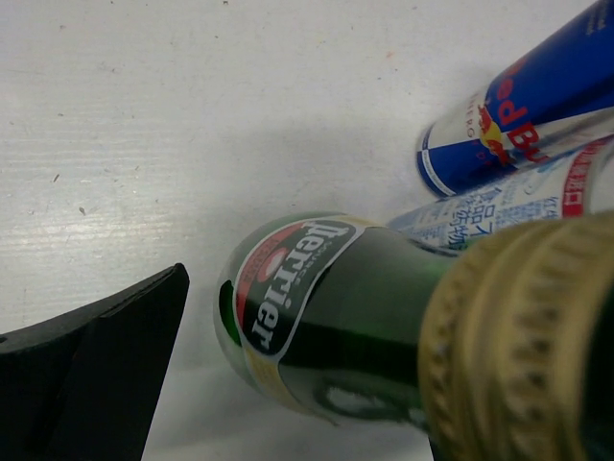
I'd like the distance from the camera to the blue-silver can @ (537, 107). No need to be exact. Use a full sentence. The depth of the blue-silver can @ (537, 107) is 14 cm.
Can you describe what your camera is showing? A green Perrier bottle with a gold-coloured cap stands near two cans, one of them Red Bull, on a white surface, with a black gripper finger at the lower left.
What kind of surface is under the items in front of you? A white, slightly marked flat surface
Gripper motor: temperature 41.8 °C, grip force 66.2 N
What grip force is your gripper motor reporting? 66.2 N
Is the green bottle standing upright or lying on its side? Standing upright
